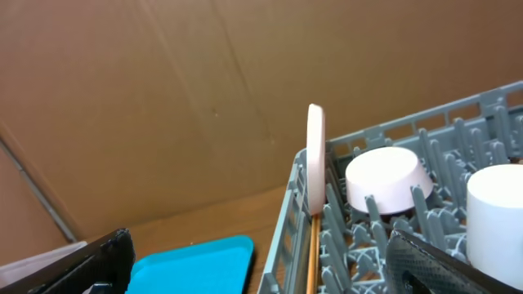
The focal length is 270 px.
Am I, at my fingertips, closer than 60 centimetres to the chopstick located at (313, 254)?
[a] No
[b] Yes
[b]
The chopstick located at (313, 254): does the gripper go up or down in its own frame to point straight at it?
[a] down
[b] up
[a]
